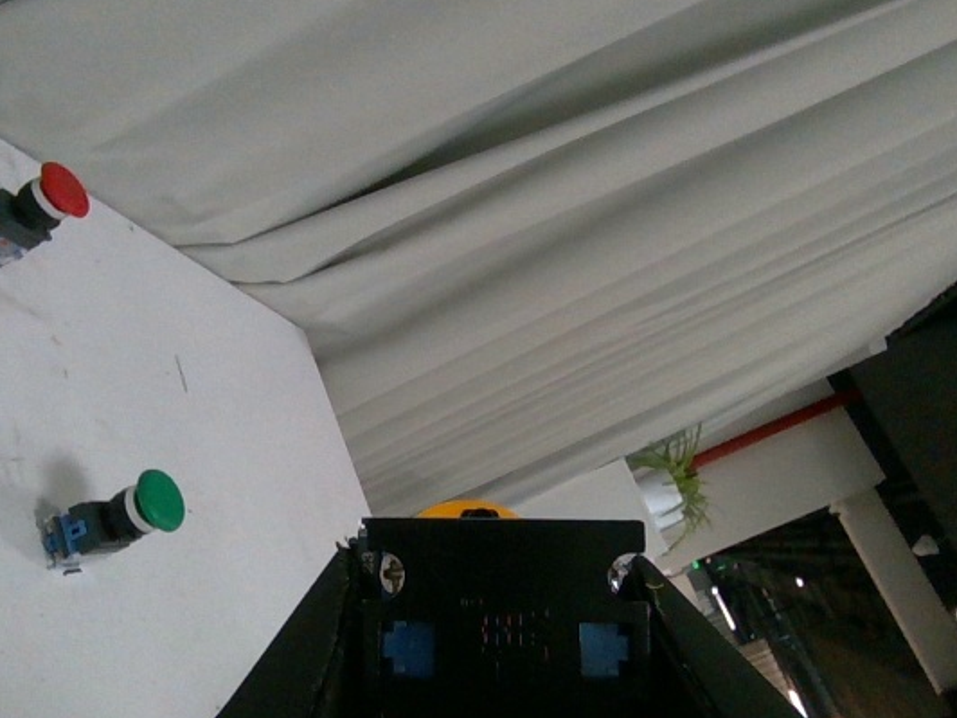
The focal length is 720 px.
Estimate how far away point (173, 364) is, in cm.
64.2
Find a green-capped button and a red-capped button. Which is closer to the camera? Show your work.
Green-capped button: pixel (159, 499), depth ≈ 40.7 cm
Red-capped button: pixel (63, 188), depth ≈ 45.1 cm
Depths: 40.7 < 45.1
Closer to the camera: green-capped button
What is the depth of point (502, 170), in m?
0.74
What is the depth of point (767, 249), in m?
1.26
